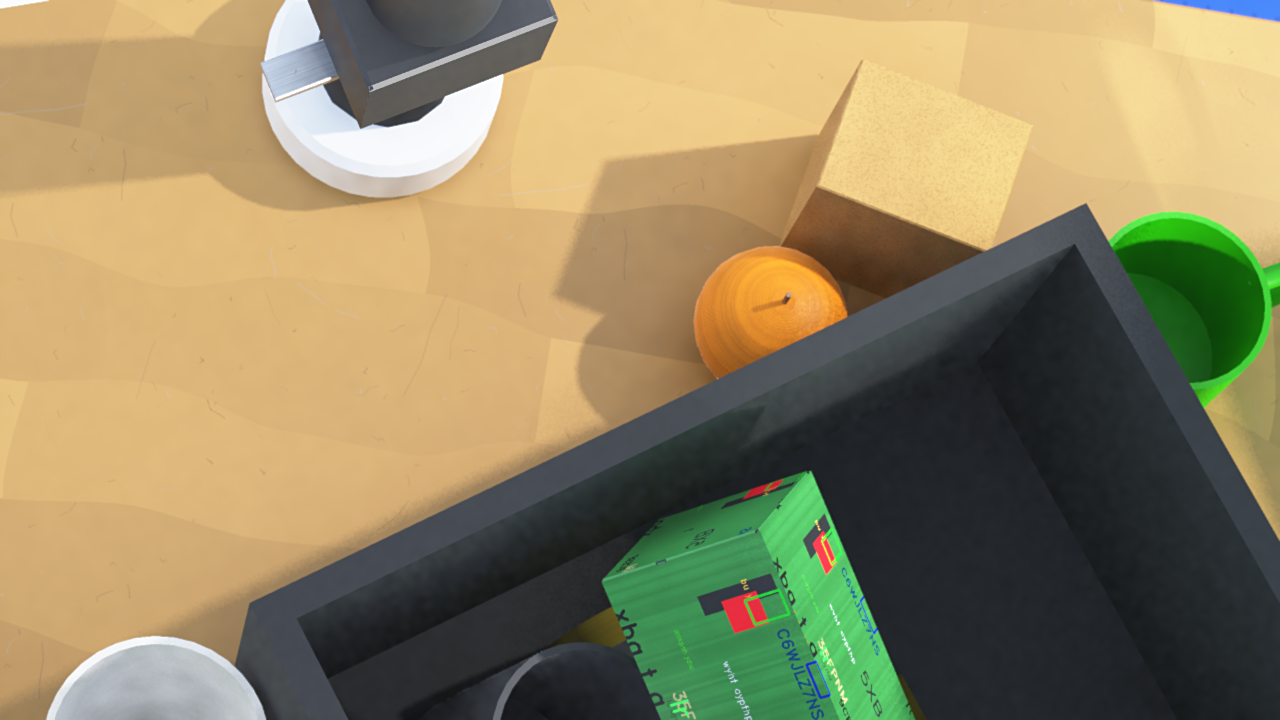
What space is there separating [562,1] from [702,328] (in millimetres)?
180

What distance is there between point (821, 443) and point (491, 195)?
184 millimetres

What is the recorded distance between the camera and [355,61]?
3.885 feet

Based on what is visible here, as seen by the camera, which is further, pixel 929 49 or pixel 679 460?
pixel 929 49

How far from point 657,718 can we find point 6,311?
35.0 centimetres

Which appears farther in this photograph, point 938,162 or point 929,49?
point 929,49

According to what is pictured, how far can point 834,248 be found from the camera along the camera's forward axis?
5.408ft

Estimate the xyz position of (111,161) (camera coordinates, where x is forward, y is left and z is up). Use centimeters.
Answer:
(164.6, 23.3, 8.7)

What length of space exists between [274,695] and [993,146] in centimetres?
39.7

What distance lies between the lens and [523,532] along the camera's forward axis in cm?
149.9

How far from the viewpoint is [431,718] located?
4.981 ft

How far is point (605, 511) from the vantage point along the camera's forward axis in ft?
5.087

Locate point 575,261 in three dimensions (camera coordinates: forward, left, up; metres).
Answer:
(1.665, 0.029, 0.044)

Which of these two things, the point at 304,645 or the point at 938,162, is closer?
the point at 304,645

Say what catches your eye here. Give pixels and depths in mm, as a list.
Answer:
- box (903, 182): 1598 mm

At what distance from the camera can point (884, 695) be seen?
58.46 inches

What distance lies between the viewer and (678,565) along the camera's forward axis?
1.438 metres

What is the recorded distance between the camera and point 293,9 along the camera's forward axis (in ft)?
5.387
